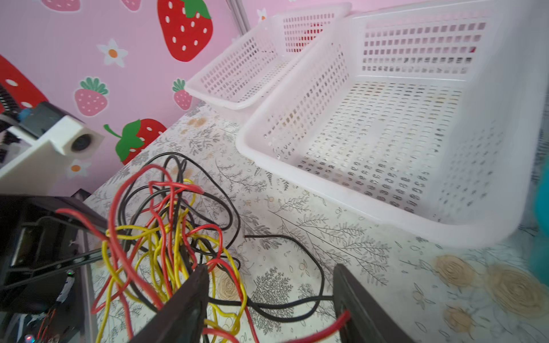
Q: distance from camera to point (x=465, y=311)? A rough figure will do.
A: 17cm
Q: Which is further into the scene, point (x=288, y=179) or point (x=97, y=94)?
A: point (x=97, y=94)
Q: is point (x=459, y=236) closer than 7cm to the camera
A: nope
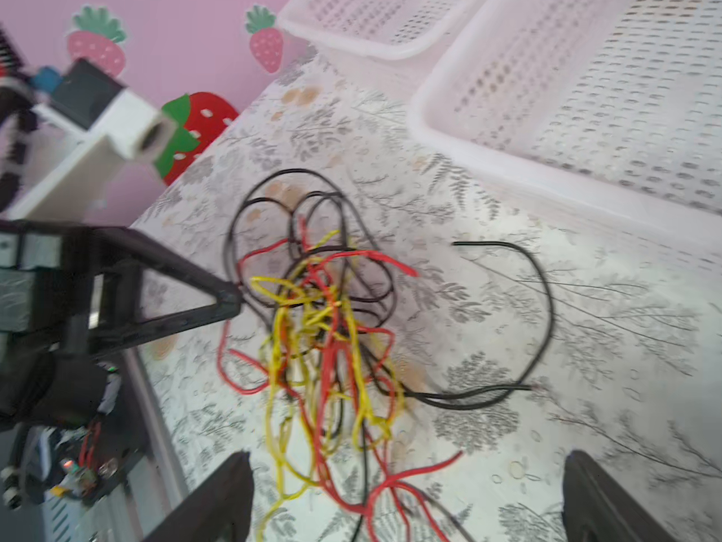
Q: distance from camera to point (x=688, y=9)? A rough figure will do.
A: 30cm
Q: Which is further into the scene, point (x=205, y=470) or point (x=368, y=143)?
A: point (x=368, y=143)
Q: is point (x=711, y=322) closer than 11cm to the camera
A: nope
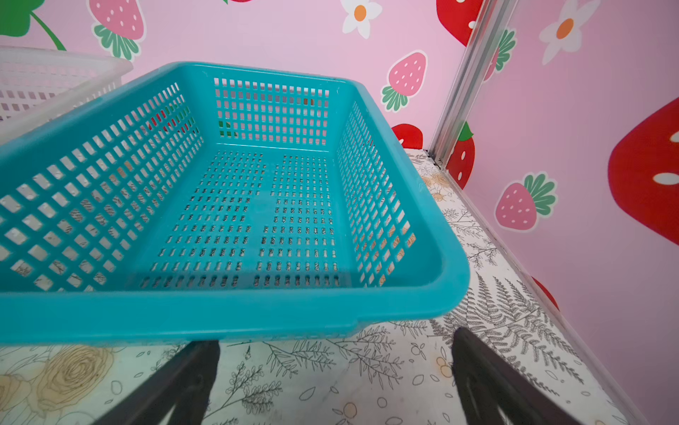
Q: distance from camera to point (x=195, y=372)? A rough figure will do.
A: 8cm
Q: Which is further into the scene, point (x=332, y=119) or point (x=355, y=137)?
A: point (x=332, y=119)
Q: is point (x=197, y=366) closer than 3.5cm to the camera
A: nope
